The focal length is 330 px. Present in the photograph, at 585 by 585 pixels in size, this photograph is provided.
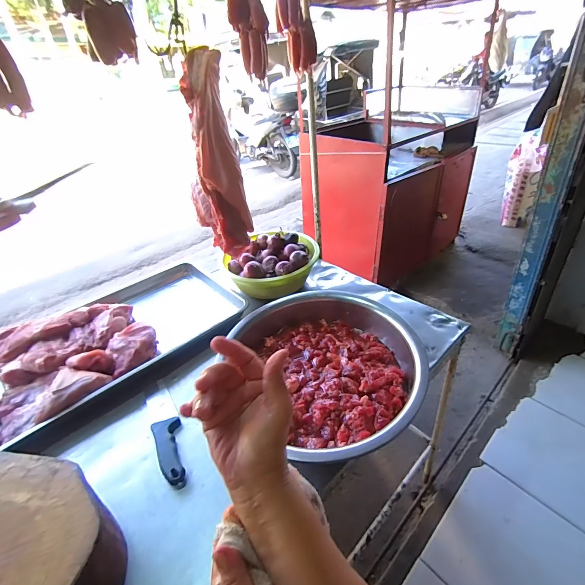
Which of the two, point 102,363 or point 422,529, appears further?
point 422,529

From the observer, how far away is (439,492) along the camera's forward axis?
1.149m

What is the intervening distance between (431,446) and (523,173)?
211.7 cm

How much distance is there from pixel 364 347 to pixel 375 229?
114.5cm

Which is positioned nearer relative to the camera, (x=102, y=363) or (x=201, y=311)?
(x=102, y=363)

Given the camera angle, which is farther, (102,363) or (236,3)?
(102,363)

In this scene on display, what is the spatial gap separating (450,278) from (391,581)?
167.3 centimetres

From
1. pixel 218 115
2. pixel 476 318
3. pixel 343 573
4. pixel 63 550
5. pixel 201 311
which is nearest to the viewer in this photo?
pixel 343 573

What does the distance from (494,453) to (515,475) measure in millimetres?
85

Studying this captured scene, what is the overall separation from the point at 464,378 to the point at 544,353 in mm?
366

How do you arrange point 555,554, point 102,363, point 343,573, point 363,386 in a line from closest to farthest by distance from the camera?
1. point 343,573
2. point 363,386
3. point 102,363
4. point 555,554

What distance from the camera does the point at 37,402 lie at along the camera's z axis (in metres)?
0.711

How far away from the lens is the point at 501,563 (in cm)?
98.3

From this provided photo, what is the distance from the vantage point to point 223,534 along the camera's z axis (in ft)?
1.039

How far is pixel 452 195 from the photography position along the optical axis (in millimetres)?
2023

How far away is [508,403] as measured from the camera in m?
1.357

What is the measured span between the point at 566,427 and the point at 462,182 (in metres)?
1.418

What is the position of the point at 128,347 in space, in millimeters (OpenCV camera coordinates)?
(-367, 119, 780)

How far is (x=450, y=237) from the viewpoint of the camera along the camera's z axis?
221.7 centimetres

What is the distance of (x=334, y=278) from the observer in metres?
1.033

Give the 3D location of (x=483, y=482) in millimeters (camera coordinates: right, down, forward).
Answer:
(651, 638, 1138)

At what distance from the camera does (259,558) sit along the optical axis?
1.004 feet

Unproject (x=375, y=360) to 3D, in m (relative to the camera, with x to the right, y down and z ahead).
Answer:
(0.170, 0.134, 0.668)
